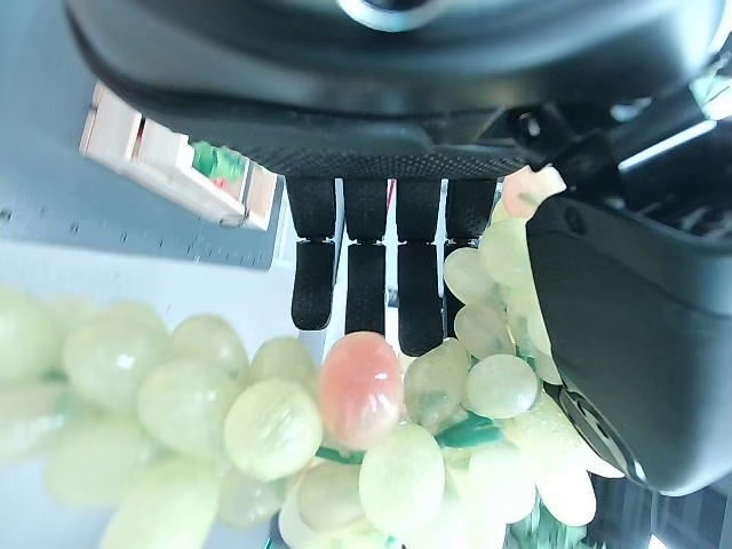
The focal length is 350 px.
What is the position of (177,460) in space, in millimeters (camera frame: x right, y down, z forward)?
(-47, 40, 78)

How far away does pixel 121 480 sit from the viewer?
0.075 m

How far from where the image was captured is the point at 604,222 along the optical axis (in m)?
0.051

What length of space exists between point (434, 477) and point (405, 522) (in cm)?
1.1

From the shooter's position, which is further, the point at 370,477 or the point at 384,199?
the point at 384,199

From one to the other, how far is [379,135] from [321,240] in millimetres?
82

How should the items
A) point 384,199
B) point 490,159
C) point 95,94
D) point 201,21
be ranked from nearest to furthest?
point 201,21 < point 490,159 < point 384,199 < point 95,94

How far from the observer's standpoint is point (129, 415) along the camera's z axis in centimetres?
8.0

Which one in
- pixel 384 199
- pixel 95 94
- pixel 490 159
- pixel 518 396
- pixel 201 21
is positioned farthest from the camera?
pixel 95 94

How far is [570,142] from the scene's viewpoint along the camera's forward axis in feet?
0.182

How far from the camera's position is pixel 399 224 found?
0.437ft

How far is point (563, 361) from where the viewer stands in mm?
74

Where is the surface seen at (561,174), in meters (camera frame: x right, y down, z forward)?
(0.030, -0.019, 0.059)

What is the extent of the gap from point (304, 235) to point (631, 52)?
11.0 centimetres

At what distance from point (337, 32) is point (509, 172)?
4.8 cm

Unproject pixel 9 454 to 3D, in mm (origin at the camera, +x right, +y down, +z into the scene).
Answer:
(-80, 36, 72)

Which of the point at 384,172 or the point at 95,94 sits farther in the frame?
the point at 95,94

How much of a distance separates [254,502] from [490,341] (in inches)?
2.96

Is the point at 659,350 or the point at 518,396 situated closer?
the point at 659,350

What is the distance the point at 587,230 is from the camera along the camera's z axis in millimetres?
55

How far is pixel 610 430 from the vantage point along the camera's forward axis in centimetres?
6.8

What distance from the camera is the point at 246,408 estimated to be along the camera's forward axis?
2.83 inches

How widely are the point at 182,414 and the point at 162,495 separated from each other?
18mm
